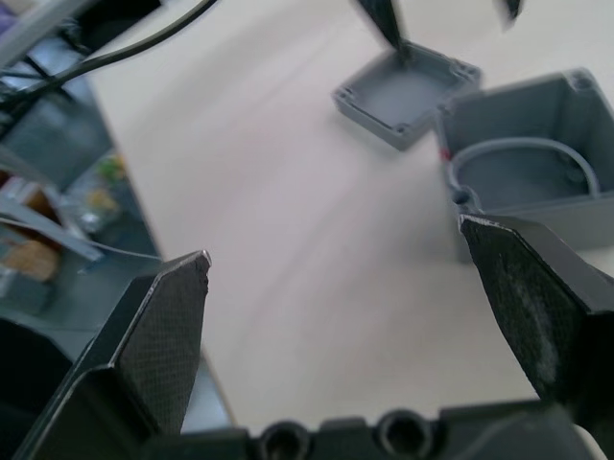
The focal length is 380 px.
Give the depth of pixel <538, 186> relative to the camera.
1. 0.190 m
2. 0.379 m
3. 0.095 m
1.
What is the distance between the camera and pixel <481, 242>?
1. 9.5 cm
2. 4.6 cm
1.
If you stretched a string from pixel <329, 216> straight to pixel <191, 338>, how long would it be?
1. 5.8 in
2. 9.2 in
1.
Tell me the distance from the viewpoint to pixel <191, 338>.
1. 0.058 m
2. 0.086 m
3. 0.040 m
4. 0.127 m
2.
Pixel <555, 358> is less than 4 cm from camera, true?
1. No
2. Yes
1.
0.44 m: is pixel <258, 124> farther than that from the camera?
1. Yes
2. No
2.
